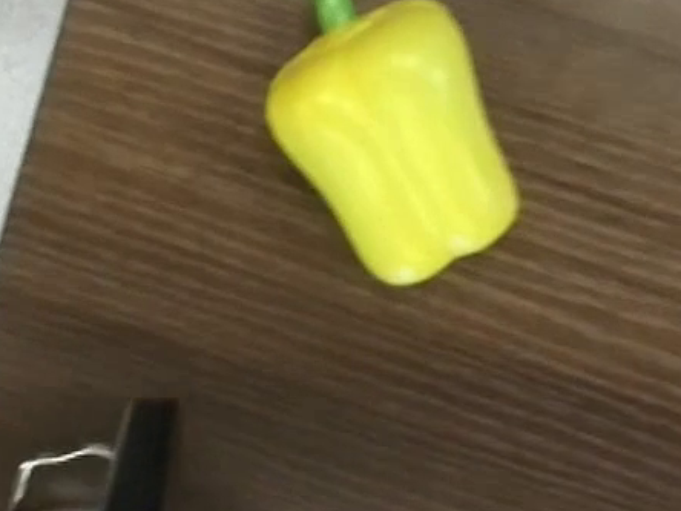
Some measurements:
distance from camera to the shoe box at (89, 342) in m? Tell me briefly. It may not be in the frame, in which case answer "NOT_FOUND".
NOT_FOUND
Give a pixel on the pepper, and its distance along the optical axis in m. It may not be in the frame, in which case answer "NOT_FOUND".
(393, 135), 0.230 m
